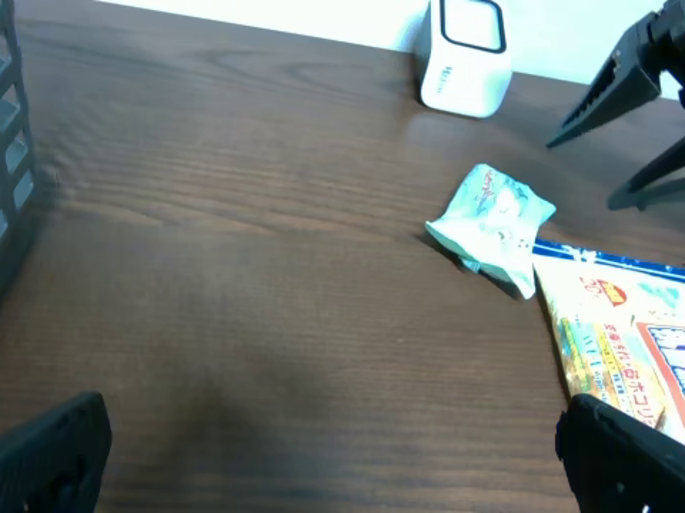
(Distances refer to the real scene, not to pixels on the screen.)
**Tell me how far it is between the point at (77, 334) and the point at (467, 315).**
That's roughly 23.2 centimetres.

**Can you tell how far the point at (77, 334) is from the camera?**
It's about 23.5 centimetres away.

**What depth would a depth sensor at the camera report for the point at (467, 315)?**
About 30.9 centimetres from the camera.

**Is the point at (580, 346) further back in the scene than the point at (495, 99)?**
No.

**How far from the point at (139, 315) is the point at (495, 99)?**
roughly 40.4 centimetres

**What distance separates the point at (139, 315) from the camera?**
I'd estimate 25.1 centimetres.

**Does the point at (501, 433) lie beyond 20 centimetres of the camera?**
Yes.

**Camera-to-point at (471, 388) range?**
Roughly 27.0 centimetres.

